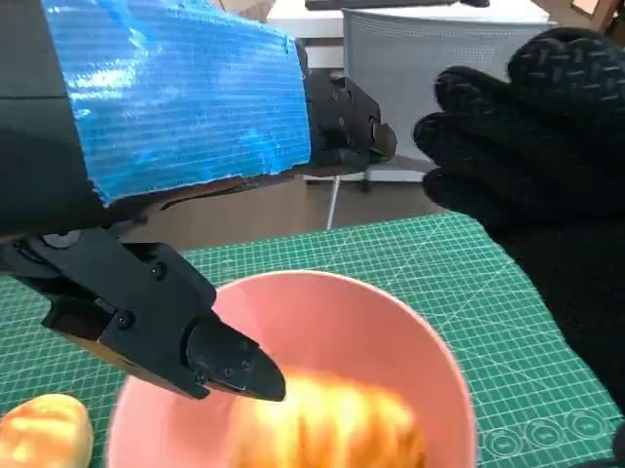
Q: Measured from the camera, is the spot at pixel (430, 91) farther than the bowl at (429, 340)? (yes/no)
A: Yes.
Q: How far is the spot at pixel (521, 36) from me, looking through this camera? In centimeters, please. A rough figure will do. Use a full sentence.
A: In this image, the depth of the spot at pixel (521, 36) is roughly 78 cm.
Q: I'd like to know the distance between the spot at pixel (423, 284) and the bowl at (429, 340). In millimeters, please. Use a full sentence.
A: From the spot at pixel (423, 284) to the bowl at (429, 340) it is 160 mm.
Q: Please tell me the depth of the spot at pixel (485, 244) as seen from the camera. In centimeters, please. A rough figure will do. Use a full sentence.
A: The spot at pixel (485, 244) has a depth from the camera of 44 cm.
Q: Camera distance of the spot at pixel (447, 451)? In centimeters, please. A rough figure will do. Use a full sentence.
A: In this image, the depth of the spot at pixel (447, 451) is roughly 22 cm.
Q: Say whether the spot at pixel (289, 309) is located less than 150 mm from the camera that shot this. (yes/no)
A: No.
